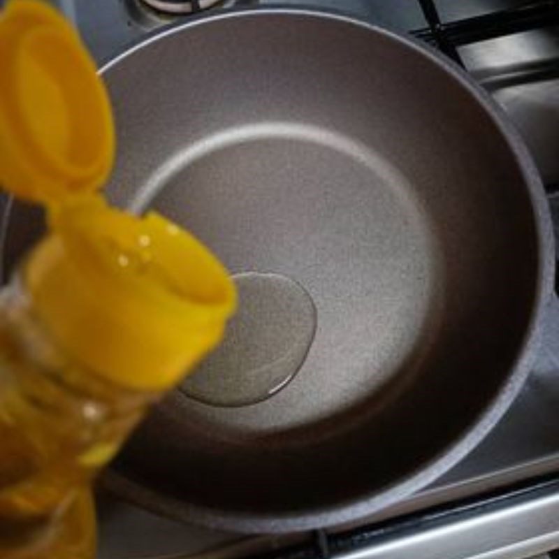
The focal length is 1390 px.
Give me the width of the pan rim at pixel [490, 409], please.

roughly 27 cm

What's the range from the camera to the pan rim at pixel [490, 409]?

roughly 72 cm

